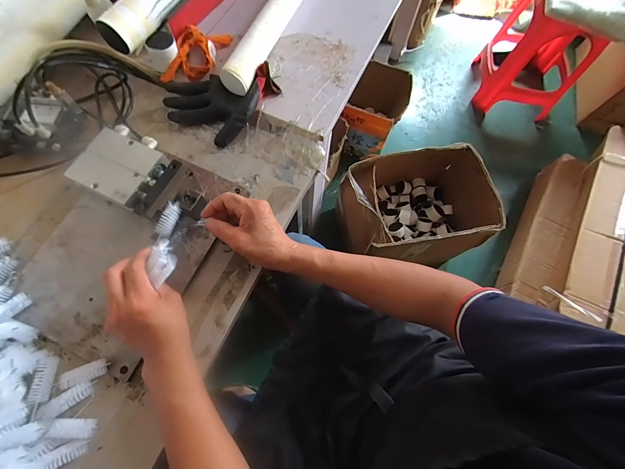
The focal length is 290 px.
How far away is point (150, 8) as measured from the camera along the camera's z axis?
0.437 m

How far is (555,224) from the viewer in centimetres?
114.1

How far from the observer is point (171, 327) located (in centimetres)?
35.7

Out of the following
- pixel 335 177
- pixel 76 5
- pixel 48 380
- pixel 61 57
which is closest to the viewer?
pixel 48 380

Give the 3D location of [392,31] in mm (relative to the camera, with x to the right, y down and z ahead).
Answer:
(375, -952, 1379)

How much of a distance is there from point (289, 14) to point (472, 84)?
4.377 feet

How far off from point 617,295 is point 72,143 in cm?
142.5

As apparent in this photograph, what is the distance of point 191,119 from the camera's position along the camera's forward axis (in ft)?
1.712

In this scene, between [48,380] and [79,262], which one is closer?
[48,380]

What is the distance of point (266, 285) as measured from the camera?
1.817ft

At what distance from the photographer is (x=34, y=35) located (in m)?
0.493

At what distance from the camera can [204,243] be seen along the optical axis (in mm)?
444

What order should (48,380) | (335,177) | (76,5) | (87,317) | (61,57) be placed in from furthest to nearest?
1. (335,177)
2. (76,5)
3. (61,57)
4. (87,317)
5. (48,380)

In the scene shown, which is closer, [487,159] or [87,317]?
[87,317]

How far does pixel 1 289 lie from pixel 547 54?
1.979m

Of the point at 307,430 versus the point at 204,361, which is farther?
the point at 307,430

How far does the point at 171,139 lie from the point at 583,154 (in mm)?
2166

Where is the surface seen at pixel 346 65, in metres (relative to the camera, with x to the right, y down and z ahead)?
(0.065, -0.321, 0.559)

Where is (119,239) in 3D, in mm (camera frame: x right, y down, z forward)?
(-292, 8, 445)

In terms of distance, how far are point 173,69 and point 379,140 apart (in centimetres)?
82.7

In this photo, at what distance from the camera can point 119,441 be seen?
14.62 inches

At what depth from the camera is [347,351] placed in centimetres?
52.3

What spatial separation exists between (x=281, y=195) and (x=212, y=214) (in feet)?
0.402
